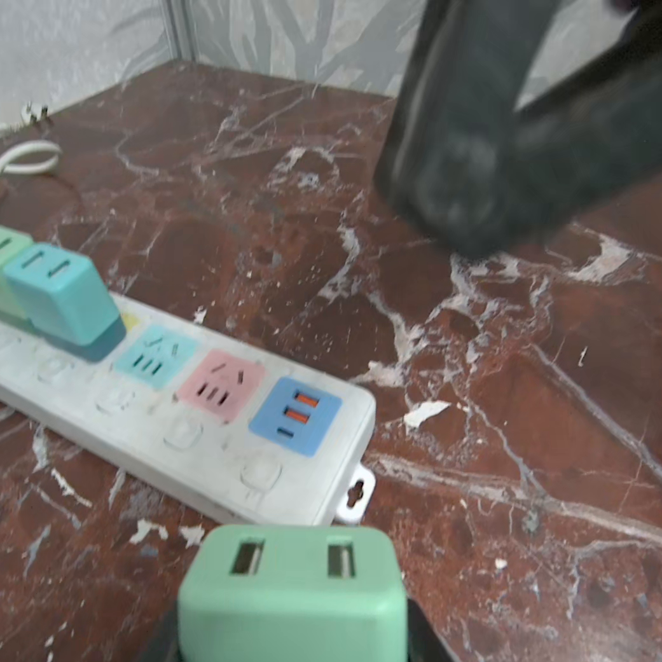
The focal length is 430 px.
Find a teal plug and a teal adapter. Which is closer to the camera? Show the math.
Teal plug: pixel (53, 276), depth ≈ 19.8 cm
Teal adapter: pixel (290, 597), depth ≈ 7.2 cm
Comparison: 7.2 < 19.8
Answer: teal adapter
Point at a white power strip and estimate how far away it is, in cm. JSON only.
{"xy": [124, 406], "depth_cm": 20.8}
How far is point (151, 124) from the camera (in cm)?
49.9
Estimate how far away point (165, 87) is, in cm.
57.5
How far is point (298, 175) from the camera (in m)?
0.409
